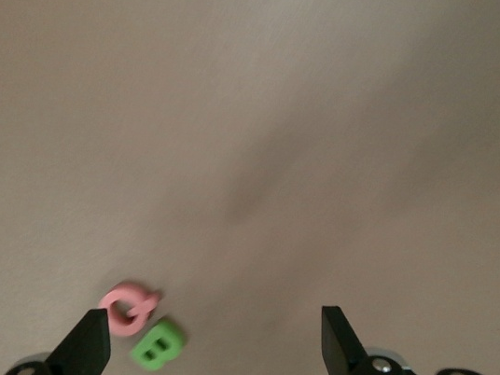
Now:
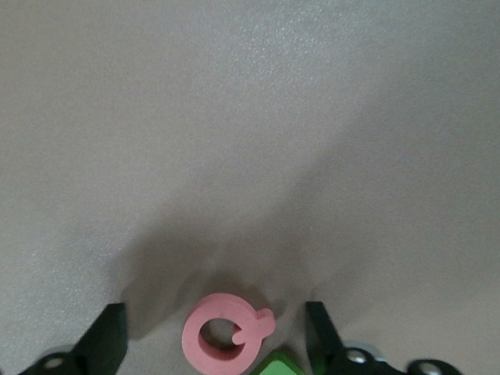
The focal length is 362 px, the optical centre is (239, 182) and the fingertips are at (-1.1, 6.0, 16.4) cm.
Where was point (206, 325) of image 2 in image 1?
[114, 303]
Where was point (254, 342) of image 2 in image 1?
[143, 314]
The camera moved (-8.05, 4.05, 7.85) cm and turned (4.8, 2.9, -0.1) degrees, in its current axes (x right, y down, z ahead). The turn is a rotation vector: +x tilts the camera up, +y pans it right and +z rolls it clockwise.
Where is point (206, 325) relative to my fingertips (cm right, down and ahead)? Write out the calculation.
Match in image 1: (114, 303)
Lens distortion: small
With the camera's turn undone = (114, 303) rotated by (-4.8, -2.9, 0.1) degrees = (88, 340)
Parallax in x = 88 - 206 = -118 px
Pixels from centre = 88 - 239 = -151 px
Depth = (focal length * move right - pixels from centre * move ahead) / parallax = (362 * (-8.05) - (-151) * 7.85) / (-118) = (-2914.1 - (-1185.35)) / (-118) = -1728.75 / (-118) = 14.7 cm
Right of the camera = (x - centre x) * depth / focal length = (206 - 239) * 14.7 / 362 = -1.3 cm
Down from the camera = (y - centre y) * depth / focal length = (325 - 182) * 14.7 / 362 = 5.8 cm
From the fingertips = (right, down, depth) - fingertips = (-1.3, 5.8, 14.7) - (-1.1, 6.0, 16.4) = (-0.2, -0.2, -1.7) cm
Between the fingers? yes
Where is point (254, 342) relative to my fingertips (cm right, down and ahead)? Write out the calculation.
Match in image 1: (143, 314)
Lens distortion: small
With the camera's turn undone = (143, 314) rotated by (-4.8, -2.9, 0.1) degrees = (119, 352)
Parallax in x = 119 - 254 = -135 px
Pixels from centre = 119 - 239 = -120 px
Depth = (focal length * move right - pixels from centre * move ahead) / parallax = (362 * (-8.05) - (-120) * 7.85) / (-135) = (-2914.1 - (-942)) / (-135) = -1972.1 / (-135) = 14.6 cm
Right of the camera = (x - centre x) * depth / focal length = (254 - 239) * 14.6 / 362 = 0.6 cm
Down from the camera = (y - centre y) * depth / focal length = (342 - 182) * 14.6 / 362 = 6.5 cm
From the fingertips = (right, down, depth) - fingertips = (0.6, 6.5, 14.6) - (-1.1, 6.0, 16.4) = (1.7, 0.5, -1.8) cm
Between the fingers? yes
